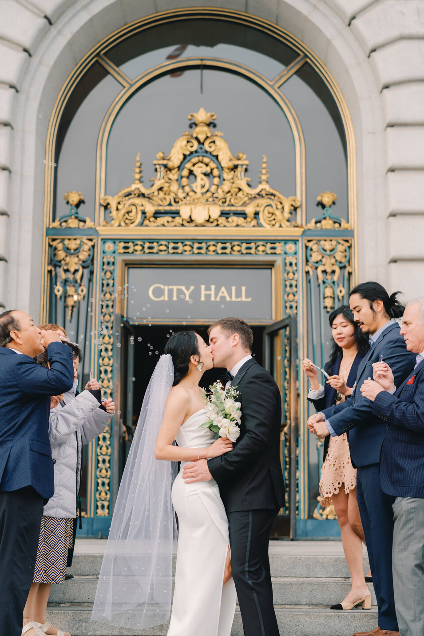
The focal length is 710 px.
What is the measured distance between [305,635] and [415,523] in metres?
1.40

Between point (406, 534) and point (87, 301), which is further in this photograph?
point (87, 301)

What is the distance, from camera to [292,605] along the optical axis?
5.35m

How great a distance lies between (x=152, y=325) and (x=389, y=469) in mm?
5058

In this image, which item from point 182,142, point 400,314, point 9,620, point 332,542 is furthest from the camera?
point 182,142

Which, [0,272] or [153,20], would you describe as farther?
[153,20]

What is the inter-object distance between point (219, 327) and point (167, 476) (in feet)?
3.49

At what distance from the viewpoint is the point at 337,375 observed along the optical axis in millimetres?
5564

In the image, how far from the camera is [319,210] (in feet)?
30.4

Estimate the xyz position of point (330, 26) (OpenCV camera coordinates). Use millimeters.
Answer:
(1511, -3692, 9107)

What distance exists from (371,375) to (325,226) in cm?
454

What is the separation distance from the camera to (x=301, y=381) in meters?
8.66

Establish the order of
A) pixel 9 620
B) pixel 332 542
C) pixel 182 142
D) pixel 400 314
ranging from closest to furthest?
pixel 9 620 → pixel 400 314 → pixel 332 542 → pixel 182 142

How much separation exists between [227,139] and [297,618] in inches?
252

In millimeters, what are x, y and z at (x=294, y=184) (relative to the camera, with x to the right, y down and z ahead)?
(1087, -1754, 9372)

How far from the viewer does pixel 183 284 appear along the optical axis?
9.09m

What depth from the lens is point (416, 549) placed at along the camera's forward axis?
410 cm

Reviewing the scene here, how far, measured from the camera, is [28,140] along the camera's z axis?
8779 mm

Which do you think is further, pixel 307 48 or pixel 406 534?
pixel 307 48

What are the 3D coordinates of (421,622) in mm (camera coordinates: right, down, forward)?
(1205, 1751, 4015)

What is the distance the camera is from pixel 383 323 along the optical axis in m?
5.25

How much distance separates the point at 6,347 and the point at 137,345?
4.41 m

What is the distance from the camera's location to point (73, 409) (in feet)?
16.2
